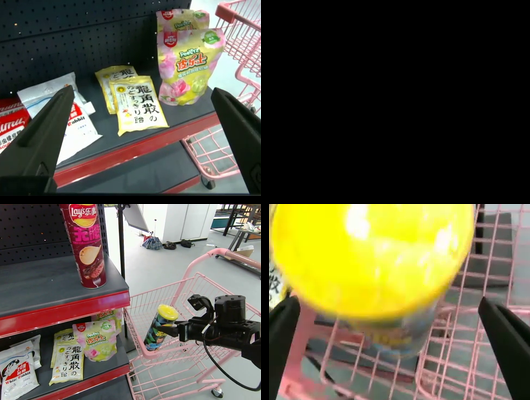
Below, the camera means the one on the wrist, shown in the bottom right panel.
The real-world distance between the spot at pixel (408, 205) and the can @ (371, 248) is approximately 1.8 cm.
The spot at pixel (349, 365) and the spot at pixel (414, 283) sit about 80.7 cm from each other.
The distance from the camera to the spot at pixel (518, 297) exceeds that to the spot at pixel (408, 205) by 78.5 cm.
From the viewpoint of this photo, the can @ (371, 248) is 7.1 cm away.
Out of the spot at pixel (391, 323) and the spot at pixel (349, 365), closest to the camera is the spot at pixel (391, 323).
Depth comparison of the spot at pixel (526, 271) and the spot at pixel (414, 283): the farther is the spot at pixel (526, 271).
